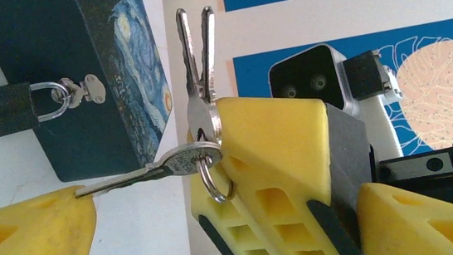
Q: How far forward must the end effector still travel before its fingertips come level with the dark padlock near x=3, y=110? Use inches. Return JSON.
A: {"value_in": 4.2}
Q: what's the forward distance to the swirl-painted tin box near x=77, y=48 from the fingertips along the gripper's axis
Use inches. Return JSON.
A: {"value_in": 5.3}
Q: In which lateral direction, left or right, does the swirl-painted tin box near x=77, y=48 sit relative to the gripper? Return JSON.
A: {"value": "left"}
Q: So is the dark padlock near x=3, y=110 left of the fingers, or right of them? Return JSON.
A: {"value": "left"}
